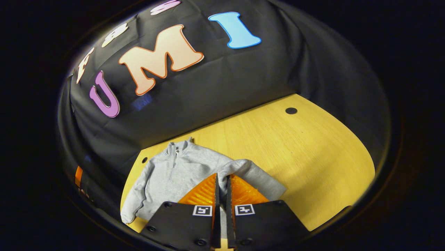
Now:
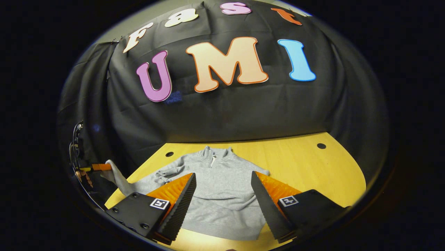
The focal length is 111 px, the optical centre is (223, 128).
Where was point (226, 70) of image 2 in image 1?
[157, 64]
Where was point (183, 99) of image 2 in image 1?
[132, 107]
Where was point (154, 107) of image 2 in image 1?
[115, 122]
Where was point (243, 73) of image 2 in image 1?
[175, 61]
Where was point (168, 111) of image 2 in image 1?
[127, 122]
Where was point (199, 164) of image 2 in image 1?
[166, 162]
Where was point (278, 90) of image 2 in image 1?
[219, 64]
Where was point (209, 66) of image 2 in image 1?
[141, 67]
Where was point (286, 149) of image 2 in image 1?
[248, 123]
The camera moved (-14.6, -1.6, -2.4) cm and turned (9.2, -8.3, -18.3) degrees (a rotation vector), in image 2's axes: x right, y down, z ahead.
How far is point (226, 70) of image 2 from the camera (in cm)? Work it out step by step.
In image 1: (157, 64)
Lens distortion: too large to triangulate
Depth by eye: about 47.0 cm
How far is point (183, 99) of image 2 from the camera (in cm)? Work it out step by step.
In image 1: (132, 107)
Lens distortion: too large to triangulate
Depth by eye: about 56.4 cm
